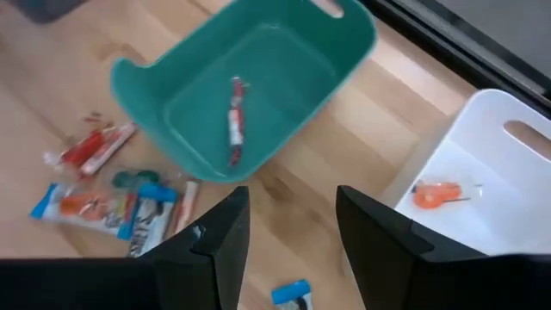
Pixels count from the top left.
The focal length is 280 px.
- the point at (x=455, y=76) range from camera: 31.7 cm
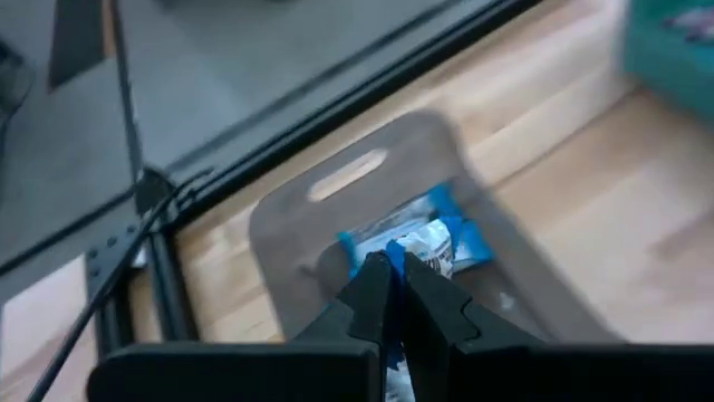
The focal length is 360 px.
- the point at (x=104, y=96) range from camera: 206.8 cm
